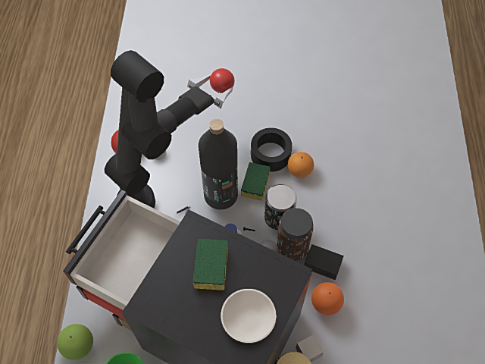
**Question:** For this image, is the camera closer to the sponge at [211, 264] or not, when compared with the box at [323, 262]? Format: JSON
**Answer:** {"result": true}

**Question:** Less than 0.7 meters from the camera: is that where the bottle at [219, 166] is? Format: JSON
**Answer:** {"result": false}

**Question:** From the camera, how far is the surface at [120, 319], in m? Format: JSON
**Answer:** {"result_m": 1.29}

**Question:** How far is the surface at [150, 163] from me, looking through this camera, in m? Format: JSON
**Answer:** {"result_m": 1.57}

